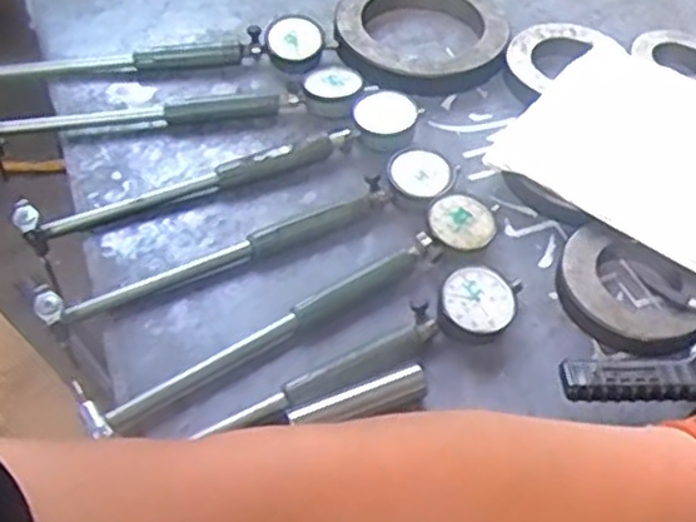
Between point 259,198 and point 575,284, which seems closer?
point 575,284

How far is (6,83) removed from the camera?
788mm

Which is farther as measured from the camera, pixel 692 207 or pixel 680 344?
pixel 692 207

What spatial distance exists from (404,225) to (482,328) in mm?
123

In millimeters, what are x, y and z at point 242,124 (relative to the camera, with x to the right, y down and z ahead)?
(-97, -125, 755)

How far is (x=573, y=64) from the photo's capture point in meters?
0.773

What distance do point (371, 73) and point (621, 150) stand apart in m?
0.239

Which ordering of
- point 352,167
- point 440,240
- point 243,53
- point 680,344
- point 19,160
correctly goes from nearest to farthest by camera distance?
point 680,344
point 440,240
point 352,167
point 243,53
point 19,160

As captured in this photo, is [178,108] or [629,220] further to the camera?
[178,108]

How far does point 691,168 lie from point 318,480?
0.518 meters

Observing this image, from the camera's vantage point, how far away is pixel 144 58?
800 mm

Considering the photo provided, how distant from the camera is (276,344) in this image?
0.599 metres

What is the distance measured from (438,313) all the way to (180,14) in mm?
437

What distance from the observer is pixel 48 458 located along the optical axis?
0.914 ft

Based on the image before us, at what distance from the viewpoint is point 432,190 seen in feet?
2.201

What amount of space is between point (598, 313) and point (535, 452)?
275mm

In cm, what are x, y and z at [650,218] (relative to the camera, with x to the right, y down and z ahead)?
(23.6, -3.3, 64.0)

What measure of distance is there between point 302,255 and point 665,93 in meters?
0.376

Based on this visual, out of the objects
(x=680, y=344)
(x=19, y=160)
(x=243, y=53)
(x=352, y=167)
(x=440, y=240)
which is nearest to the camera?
(x=680, y=344)

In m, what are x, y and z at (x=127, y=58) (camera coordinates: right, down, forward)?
(-0.214, -0.197, 0.797)

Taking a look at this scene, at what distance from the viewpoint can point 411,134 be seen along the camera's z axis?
0.713 meters

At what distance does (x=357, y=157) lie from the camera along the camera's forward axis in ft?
2.339

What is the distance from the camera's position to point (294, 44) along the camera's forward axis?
0.807 meters
